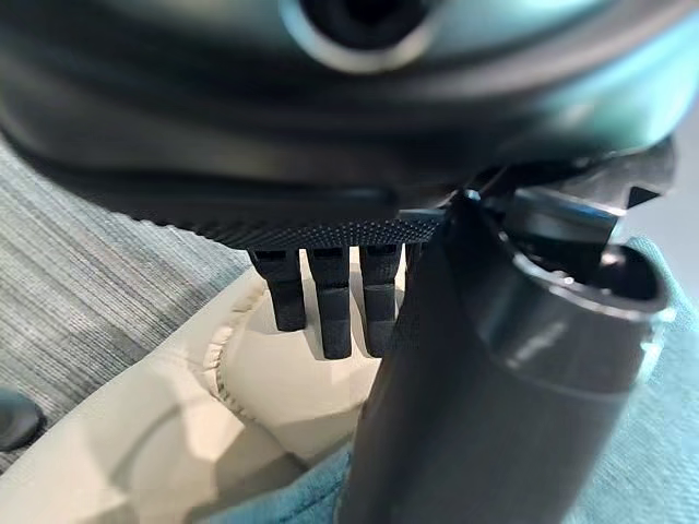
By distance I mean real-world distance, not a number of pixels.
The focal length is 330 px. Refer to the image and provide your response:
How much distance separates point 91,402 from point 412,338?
8.00 inches

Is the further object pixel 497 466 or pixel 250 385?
pixel 250 385

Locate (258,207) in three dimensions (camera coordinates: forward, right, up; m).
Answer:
(0.066, -0.021, 0.013)

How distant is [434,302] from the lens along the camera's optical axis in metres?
0.072

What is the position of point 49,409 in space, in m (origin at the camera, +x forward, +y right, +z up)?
(0.487, -0.470, -0.201)

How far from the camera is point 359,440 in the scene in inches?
4.02

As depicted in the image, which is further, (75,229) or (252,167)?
(75,229)

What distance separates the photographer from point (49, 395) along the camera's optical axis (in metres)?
0.488

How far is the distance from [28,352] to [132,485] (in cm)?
51.4

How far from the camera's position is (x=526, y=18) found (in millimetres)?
43

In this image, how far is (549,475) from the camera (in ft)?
0.226

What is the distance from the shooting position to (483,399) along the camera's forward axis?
0.066 m

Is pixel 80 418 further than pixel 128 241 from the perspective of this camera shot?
No

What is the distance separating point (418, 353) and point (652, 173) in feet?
0.190

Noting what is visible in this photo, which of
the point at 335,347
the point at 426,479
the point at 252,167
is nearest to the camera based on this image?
the point at 252,167

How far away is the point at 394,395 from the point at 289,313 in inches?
3.54

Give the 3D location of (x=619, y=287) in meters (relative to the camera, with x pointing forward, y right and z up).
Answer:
(0.063, 0.049, -0.002)

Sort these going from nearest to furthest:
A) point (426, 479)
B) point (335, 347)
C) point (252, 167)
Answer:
1. point (252, 167)
2. point (426, 479)
3. point (335, 347)

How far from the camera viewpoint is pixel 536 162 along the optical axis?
2.40 inches

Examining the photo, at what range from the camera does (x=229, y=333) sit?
0.623 feet

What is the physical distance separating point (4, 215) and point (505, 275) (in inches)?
27.62

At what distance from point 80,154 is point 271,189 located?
3.1 cm

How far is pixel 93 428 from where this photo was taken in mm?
168
